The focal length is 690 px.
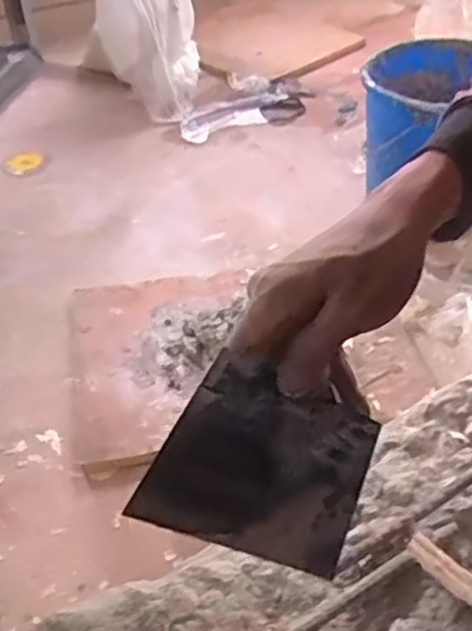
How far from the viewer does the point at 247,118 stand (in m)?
1.598

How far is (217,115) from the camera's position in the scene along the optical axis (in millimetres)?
1605

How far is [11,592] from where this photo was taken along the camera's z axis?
0.745 metres

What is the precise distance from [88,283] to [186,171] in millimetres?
395

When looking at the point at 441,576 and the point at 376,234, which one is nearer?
the point at 376,234

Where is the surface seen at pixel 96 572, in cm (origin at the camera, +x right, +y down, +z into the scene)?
(-15.9, 29.1, 76.3)

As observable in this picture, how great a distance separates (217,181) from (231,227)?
15.9cm

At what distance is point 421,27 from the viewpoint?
4.931 ft

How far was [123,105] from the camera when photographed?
5.497ft

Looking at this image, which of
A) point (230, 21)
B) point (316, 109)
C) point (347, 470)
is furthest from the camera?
point (230, 21)

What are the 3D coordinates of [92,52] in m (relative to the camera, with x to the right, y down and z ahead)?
(-0.365, -0.657, 1.768)

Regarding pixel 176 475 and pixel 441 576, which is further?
pixel 441 576

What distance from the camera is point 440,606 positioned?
1.420 ft

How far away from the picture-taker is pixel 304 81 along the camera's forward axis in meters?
1.742

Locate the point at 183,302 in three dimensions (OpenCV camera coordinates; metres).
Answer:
(-0.084, -0.019, 1.070)

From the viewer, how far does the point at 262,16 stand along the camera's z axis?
2.011m

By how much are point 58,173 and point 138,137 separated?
0.222 m

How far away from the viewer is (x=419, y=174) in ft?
1.265

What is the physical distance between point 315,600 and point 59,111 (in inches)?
58.15

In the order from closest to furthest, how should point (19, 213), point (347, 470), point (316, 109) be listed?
point (347, 470) < point (19, 213) < point (316, 109)

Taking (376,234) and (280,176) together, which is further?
(280,176)

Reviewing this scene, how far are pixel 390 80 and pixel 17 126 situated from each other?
2.889 ft

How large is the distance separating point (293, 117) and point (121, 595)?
130.5 centimetres
